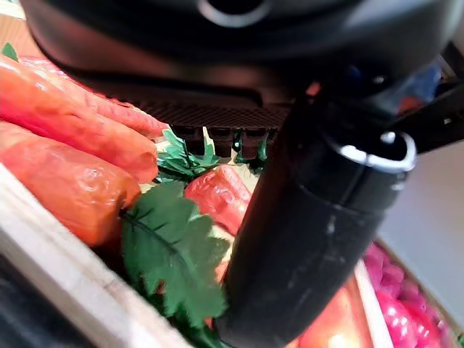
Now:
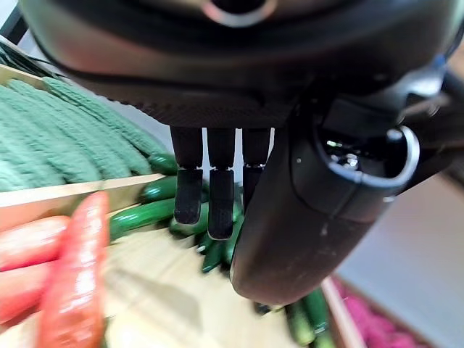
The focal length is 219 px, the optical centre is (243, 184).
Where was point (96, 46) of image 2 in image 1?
on the gripper
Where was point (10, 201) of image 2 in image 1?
hidden
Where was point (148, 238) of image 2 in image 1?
hidden
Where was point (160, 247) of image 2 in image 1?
hidden
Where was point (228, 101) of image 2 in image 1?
on the gripper
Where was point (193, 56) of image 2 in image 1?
on the gripper
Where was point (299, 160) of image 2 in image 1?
on the gripper
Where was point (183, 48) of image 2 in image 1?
on the gripper
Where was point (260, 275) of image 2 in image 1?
on the gripper
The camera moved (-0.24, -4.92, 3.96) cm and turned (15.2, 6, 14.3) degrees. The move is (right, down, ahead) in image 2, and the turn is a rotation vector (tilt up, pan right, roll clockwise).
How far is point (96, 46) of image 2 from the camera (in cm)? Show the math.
Same point in image 1: it moves with the camera, so can't triangulate
Estimated depth ≈ 4.7 cm
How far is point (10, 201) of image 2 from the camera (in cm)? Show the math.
Same point in image 1: hidden, so can't triangulate
Estimated depth ≈ 16.8 cm
